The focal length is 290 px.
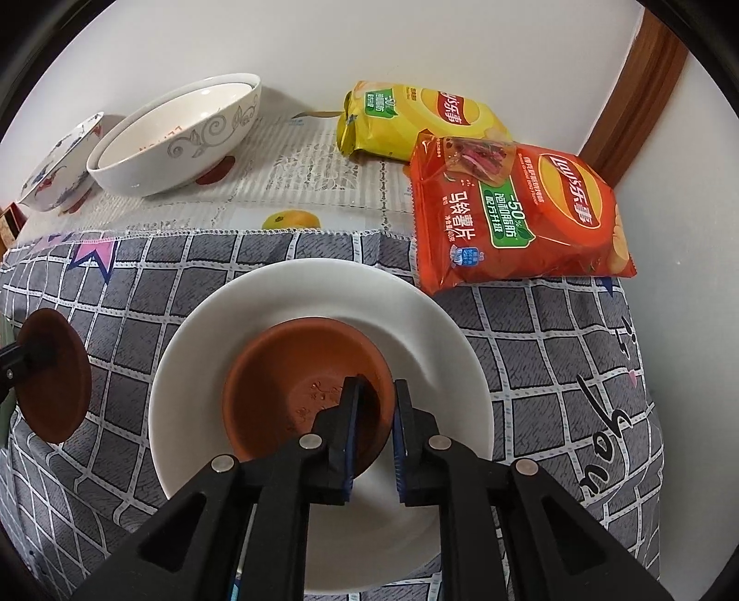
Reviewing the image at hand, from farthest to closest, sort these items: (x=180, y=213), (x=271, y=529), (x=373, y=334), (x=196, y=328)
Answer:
(x=180, y=213) → (x=373, y=334) → (x=196, y=328) → (x=271, y=529)

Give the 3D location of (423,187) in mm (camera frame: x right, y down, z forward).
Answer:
(30, -80, 165)

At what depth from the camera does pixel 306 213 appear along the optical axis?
184mm

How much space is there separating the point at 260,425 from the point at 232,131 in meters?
0.220

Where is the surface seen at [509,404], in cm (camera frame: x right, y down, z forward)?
(7.5, 5.0, 14.1)

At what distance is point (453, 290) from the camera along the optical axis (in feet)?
0.583

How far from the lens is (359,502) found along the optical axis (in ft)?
0.361

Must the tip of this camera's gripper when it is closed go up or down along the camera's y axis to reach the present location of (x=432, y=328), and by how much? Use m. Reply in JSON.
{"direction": "up", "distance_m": 0.031}

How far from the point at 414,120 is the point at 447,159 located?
3.21 inches

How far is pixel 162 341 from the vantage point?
0.459ft

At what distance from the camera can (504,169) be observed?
14.9 cm

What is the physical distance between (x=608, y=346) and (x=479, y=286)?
121 mm

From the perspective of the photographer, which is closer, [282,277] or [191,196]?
[282,277]

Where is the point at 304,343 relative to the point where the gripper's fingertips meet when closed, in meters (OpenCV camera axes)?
(-0.031, -0.025, -0.012)

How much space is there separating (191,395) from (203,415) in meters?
0.010

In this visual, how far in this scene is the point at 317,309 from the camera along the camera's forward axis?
119 millimetres

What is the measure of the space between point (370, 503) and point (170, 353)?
0.105 m

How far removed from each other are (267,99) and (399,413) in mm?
374

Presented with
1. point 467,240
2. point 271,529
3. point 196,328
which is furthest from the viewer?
point 467,240

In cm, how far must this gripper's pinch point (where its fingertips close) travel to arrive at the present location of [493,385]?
6.6

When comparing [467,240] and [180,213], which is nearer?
[467,240]

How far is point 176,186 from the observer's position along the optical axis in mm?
188

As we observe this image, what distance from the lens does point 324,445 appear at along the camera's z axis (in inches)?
3.11

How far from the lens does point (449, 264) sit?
0.145 metres

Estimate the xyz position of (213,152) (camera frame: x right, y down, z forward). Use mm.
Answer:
(-133, -133, 178)

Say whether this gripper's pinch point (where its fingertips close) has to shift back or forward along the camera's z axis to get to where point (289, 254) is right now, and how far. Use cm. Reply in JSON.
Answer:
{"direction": "forward", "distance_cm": 4.0}

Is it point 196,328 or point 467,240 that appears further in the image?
point 467,240
